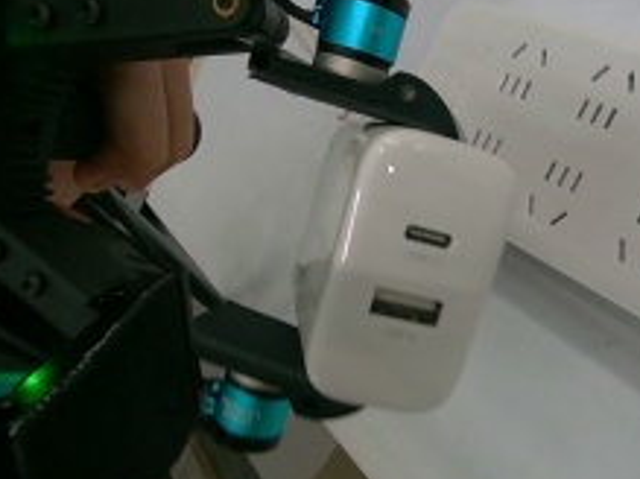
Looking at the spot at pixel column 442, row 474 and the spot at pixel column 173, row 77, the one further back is the spot at pixel column 442, row 474.
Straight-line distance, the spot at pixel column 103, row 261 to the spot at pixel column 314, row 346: 55 mm.
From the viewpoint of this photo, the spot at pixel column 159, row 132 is 171 mm away.
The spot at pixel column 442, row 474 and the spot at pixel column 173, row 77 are 191 mm apart.
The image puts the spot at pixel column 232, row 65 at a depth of 518 mm.
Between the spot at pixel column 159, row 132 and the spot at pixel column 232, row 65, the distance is 365 mm.
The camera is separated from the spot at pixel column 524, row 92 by 245 mm.
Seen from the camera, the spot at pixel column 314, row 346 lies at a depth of 85 mm.
